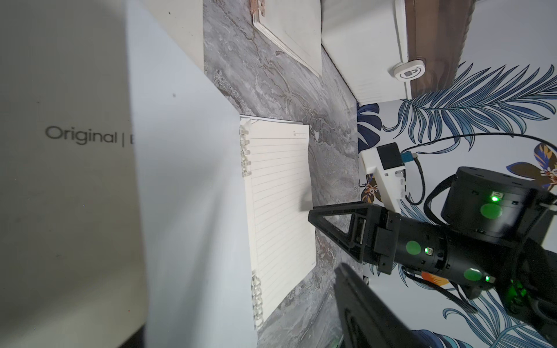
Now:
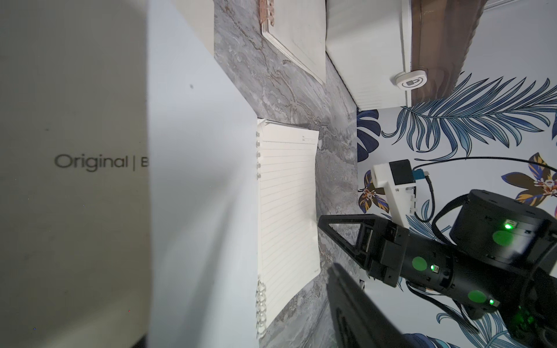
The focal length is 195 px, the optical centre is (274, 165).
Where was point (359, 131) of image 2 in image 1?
[359, 126]
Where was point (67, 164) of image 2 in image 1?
[58, 136]
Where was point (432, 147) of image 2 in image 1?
[434, 140]
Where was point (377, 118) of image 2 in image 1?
[377, 112]
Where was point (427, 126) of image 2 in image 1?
[428, 118]
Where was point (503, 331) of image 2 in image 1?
[512, 326]
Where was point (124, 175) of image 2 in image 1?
[113, 151]
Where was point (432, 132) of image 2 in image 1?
[433, 125]
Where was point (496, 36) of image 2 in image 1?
[497, 24]
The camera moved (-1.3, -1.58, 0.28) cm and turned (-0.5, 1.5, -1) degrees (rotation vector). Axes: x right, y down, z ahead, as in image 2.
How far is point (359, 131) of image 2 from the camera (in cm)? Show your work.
In image 1: (359, 126)
Lens distortion: small
With the camera's turn undone = (359, 126) rotated by (0.5, -1.5, 1) degrees = (354, 126)
Shift in x = 354 - 359 = -5 px, too small to triangulate
Estimated depth ≈ 65.8 cm
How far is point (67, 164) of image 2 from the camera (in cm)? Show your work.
In image 1: (58, 136)
Lens distortion: small
With the camera's turn undone = (58, 136) rotated by (0.5, -1.5, 1) degrees = (47, 129)
Shift in y = 129 - 164 = -35 px
Pixels from centre = 129 - 165 = -36 px
Depth = (focal length · move down - pixels from centre · move ahead) / shift = (195 · (-1.58) - (-36) · 0.28) / (-35) = (-308.1 - (-10.08)) / (-35) = -298.02 / (-35) = 8.5 cm
